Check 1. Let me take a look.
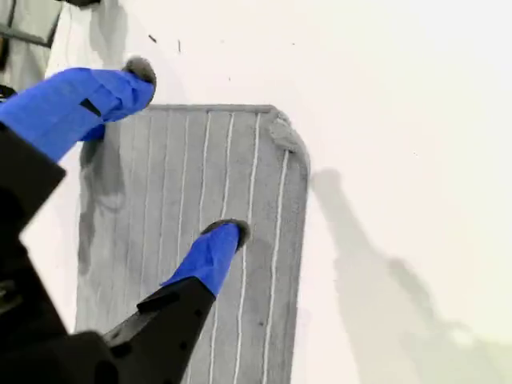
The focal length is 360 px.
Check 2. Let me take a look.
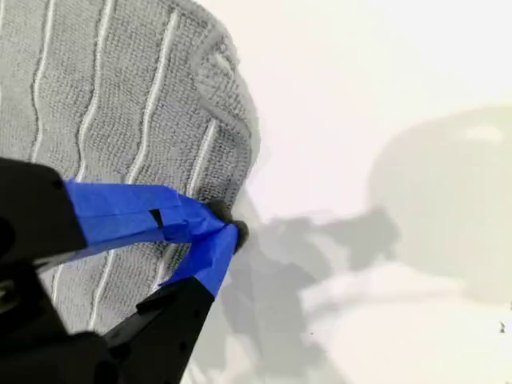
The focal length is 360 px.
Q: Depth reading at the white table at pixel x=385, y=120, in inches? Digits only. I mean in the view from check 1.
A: 6.9
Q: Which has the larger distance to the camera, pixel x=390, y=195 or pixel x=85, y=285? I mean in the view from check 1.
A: pixel x=85, y=285
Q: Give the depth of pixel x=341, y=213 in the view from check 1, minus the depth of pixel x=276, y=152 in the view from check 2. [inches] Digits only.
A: 2.9
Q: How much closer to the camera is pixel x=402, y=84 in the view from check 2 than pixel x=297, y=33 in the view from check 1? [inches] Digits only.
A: 3.9
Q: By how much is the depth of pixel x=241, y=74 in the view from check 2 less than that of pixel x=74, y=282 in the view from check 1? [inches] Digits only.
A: 12.5
